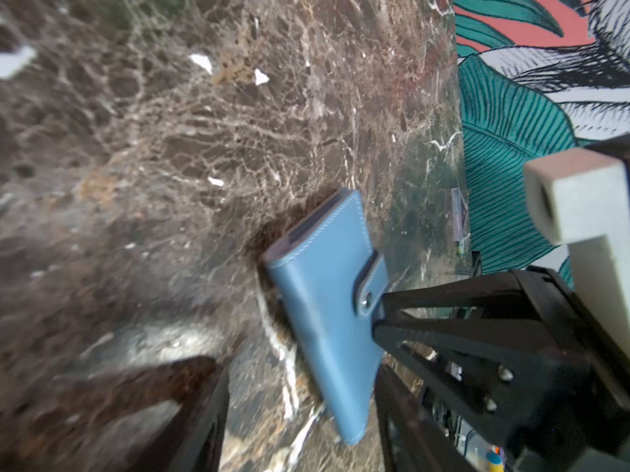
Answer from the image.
(1) Estimate the true distance between point x=490, y=298 and point x=540, y=152.
Solution: Roughly 46.6 cm.
(2) Estimate the true distance between point x=355, y=48 and point x=298, y=392.
Solution: Roughly 19.6 cm.
(3) Estimate the true distance between point x=498, y=278 and point x=509, y=142.
Solution: Roughly 45.6 cm.
(4) the depth at point x=490, y=298?
Solution: Around 14.6 cm.
(5) is point x=540, y=152 closer than 20 cm to the camera
Reply YES or NO.
Solution: NO
(6) How much more depth does point x=355, y=48 have than point x=298, y=392?
Solution: About 4.9 cm further away.
(7) What's the depth of point x=456, y=388 in this frame?
Solution: 14.1 cm from the camera.
(8) How far is point x=498, y=278 from where the picture was taken?
Solution: The depth is 15.2 cm.
